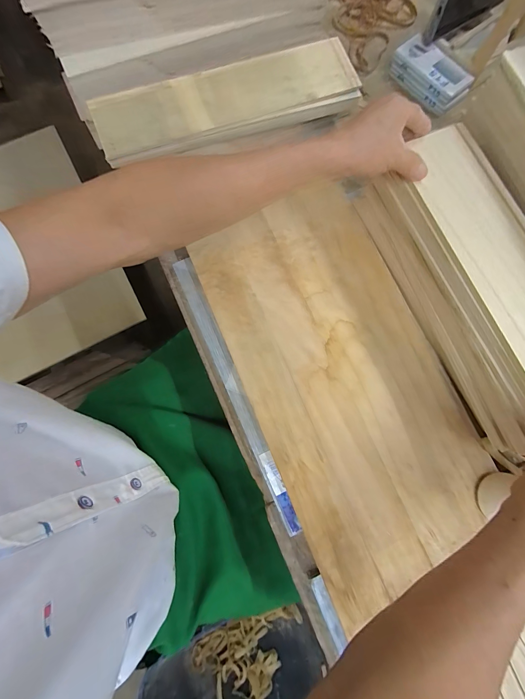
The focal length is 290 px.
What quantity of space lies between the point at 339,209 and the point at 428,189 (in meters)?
0.129

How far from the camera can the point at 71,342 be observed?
71.6 centimetres

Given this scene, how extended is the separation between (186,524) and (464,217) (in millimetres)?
508

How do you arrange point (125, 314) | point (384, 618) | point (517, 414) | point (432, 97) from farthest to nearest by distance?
1. point (125, 314)
2. point (432, 97)
3. point (517, 414)
4. point (384, 618)

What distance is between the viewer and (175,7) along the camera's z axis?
1.211 feet

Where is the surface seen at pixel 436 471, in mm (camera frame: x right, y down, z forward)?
(221, 155, 366)

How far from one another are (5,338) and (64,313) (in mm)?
129

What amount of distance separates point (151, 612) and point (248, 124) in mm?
627

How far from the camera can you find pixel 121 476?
287 mm

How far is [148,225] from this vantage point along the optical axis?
0.840 feet

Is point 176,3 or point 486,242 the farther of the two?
point 176,3

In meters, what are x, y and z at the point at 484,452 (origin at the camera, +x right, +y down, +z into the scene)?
(0.284, 0.132, 0.370)

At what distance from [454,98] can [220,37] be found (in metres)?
0.378

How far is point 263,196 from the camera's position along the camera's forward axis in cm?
28.1

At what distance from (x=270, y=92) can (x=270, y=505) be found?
22.44 inches

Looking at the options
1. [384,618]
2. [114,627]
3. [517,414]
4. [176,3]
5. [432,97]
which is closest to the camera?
[114,627]

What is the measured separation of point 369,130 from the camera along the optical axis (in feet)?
0.890

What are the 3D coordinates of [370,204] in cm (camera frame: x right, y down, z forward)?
(15.6, -20.9, 41.7)

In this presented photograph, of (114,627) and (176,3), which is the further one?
(176,3)

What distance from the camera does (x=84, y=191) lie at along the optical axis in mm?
233

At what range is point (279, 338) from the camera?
391mm

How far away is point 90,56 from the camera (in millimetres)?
391

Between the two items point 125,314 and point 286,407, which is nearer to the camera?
point 286,407
